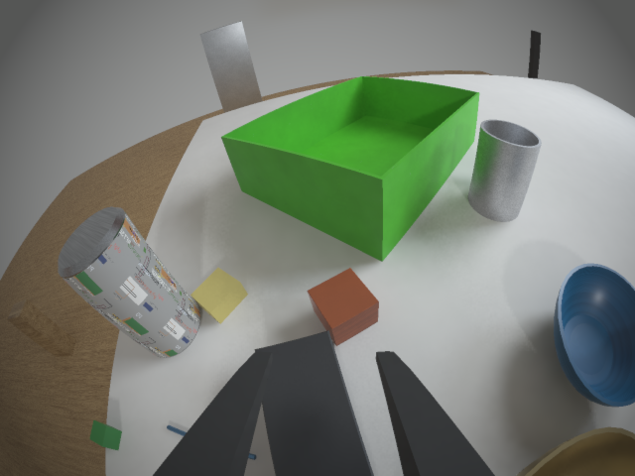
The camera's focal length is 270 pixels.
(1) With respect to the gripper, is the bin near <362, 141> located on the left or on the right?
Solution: Horizontally, the bin near <362, 141> is offset from the gripper to the right.
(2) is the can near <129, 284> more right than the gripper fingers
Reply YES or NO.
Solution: NO
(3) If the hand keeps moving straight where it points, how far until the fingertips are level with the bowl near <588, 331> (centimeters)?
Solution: The approach-axis offset between the TCP and the bowl near <588, 331> is 2.0 cm.
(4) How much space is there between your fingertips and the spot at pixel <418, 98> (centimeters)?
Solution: Distance from the claw tips to the spot at pixel <418, 98> is estimated at 44.3 cm.
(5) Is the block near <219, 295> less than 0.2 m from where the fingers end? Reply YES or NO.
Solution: YES
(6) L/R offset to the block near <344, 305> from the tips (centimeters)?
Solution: The left/right displacement of the block near <344, 305> relative to the tool tip is 1.4 cm to the right.
